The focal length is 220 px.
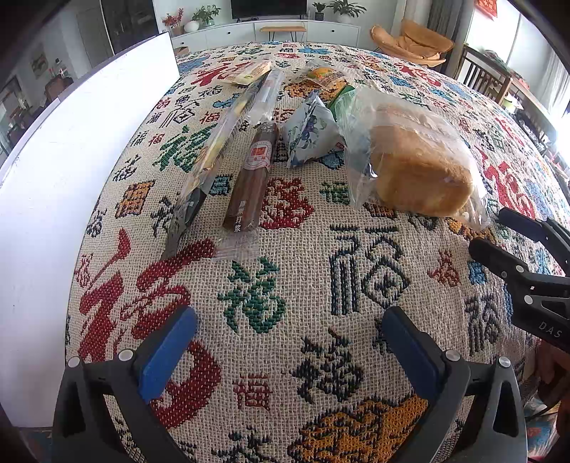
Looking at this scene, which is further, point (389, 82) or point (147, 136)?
point (389, 82)

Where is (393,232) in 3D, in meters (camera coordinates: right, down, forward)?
(0.067, -0.008, 0.129)

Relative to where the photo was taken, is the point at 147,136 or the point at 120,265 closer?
the point at 120,265

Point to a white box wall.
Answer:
(71, 149)

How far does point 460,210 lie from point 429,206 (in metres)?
0.03

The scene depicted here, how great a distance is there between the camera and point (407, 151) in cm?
10.0

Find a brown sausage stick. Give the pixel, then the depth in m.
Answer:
(254,177), 0.126 m

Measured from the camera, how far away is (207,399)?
8.7 cm

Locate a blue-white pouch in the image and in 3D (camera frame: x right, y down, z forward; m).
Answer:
(307, 134), at (0.013, -0.074, 0.134)

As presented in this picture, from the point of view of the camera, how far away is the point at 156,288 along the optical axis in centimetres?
11.3

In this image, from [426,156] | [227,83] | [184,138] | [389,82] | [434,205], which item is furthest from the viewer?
[389,82]

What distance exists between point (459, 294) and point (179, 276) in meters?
0.18

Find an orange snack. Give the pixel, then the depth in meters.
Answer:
[322, 77], 0.207 meters

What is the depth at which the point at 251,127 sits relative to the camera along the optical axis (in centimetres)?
17.7

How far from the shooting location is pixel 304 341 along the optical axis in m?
0.10

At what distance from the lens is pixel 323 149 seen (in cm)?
14.5

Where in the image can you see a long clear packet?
(217, 157)

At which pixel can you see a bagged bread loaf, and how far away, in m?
(417, 167), 0.101 m

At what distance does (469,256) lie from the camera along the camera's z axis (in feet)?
0.40

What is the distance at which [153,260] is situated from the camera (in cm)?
12.0

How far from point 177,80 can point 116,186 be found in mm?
252

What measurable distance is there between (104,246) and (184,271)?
82 millimetres

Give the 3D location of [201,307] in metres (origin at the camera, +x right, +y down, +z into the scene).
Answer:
(-0.047, 0.034, 0.109)
